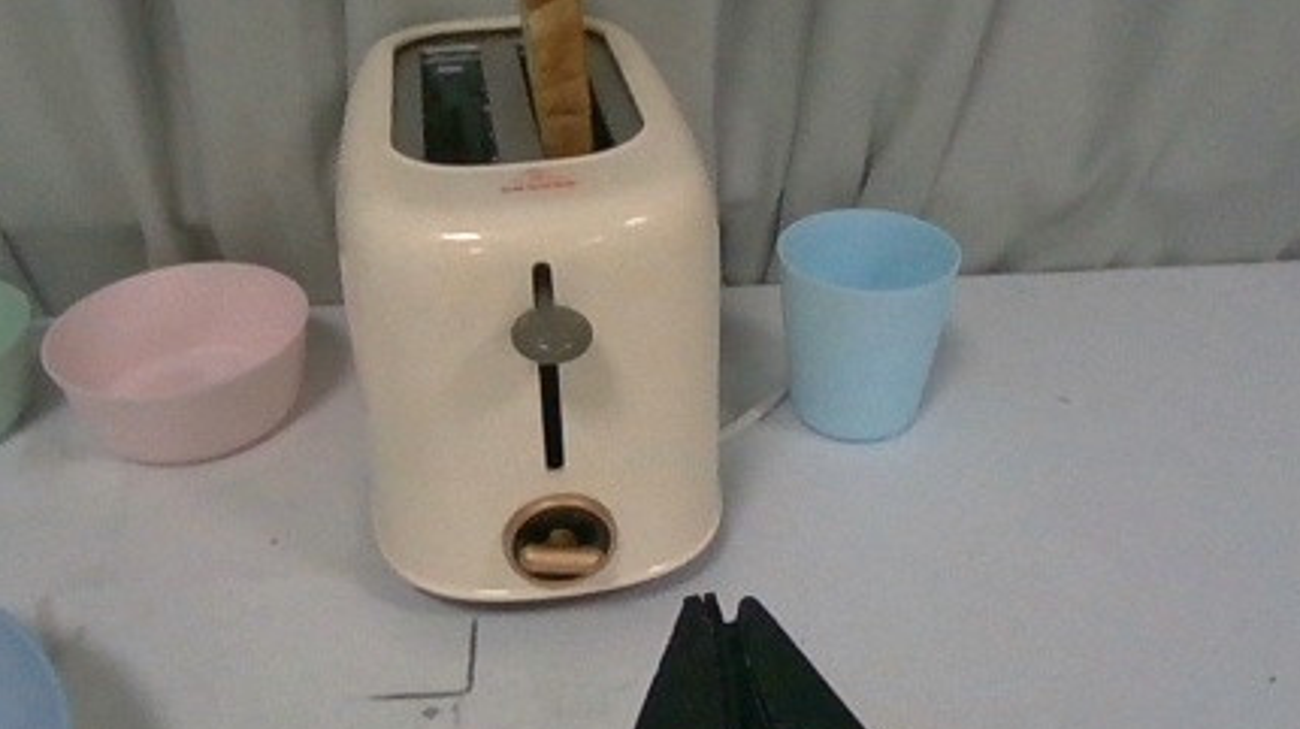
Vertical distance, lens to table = 31.9 centimeters.
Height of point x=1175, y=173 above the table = 6.9 centimeters.
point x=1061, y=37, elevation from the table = 14.6 centimeters.
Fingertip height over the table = 24.7 centimeters.
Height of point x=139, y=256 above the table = 4.4 centimeters.
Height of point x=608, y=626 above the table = 0.0 centimeters.
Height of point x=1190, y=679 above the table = 0.0 centimeters.
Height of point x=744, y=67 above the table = 13.5 centimeters.
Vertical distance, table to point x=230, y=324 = 2.1 centimeters.
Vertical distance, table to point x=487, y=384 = 10.4 centimeters.
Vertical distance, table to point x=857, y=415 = 1.6 centimeters.
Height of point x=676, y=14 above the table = 16.8 centimeters.
